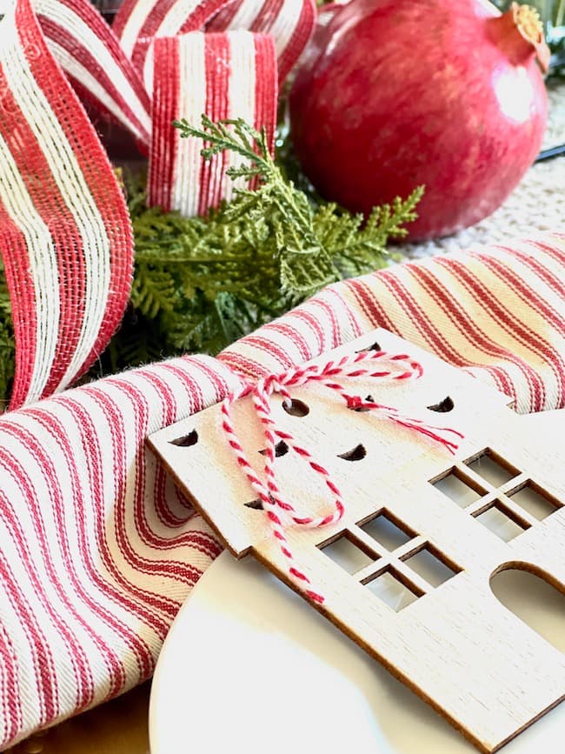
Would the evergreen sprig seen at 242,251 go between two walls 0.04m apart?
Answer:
No.
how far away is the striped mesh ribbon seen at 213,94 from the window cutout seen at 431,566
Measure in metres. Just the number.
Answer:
0.231
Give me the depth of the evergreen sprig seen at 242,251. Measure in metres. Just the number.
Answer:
0.513
